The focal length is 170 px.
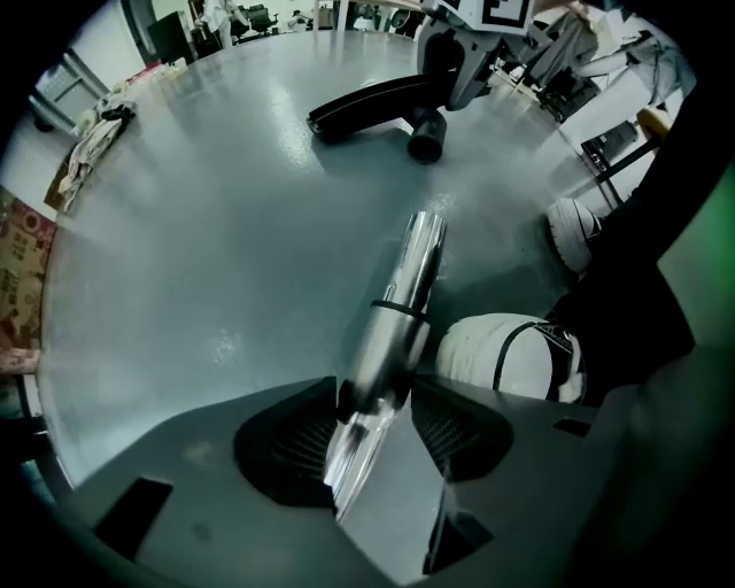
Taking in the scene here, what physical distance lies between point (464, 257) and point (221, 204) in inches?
9.91

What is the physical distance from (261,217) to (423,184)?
0.167 meters

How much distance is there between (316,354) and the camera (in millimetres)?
124

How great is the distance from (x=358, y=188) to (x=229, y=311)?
16.4cm

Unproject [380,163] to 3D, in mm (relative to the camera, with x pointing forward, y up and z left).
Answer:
(164, 145, -11)

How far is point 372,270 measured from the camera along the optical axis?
0.466 feet

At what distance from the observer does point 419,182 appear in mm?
164

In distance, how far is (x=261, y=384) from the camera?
0.113m

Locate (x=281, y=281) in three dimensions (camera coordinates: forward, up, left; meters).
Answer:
(0.131, 0.011, 0.072)

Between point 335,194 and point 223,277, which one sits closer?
point 223,277

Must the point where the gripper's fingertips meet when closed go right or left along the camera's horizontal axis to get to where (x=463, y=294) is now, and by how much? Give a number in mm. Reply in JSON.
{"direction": "right", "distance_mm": 77}

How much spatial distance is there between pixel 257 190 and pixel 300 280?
0.371ft

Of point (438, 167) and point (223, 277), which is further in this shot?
point (438, 167)

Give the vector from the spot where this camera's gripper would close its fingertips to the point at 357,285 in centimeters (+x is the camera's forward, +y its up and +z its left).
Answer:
(2.9, 6.1, 1.9)

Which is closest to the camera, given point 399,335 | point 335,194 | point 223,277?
point 399,335

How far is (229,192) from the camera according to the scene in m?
0.137

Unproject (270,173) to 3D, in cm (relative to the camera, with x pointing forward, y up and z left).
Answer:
(14.8, 13.0, 10.8)

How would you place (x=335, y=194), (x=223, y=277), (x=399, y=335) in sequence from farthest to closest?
(x=335, y=194) > (x=223, y=277) > (x=399, y=335)

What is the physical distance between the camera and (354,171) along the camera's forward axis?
160 millimetres

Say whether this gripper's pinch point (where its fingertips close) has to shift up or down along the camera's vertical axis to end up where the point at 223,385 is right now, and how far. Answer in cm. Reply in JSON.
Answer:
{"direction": "down", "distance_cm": 2.2}

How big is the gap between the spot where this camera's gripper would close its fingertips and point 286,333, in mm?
78

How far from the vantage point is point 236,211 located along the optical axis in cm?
13.5

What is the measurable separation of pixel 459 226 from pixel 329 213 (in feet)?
0.423

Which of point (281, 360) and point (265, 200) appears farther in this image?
point (265, 200)

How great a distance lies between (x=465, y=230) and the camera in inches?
6.20

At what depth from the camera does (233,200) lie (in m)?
0.137

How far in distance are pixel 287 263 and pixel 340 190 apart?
0.294ft
